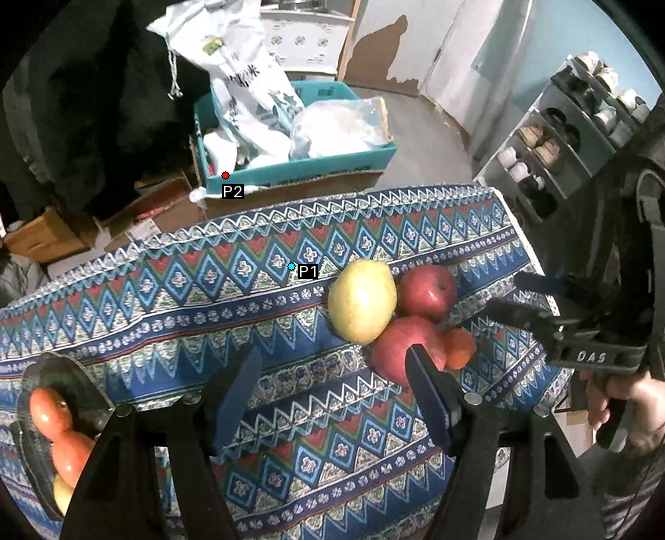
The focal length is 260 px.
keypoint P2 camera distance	12.8 inches
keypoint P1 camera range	10.7 inches
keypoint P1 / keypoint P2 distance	7.0 inches
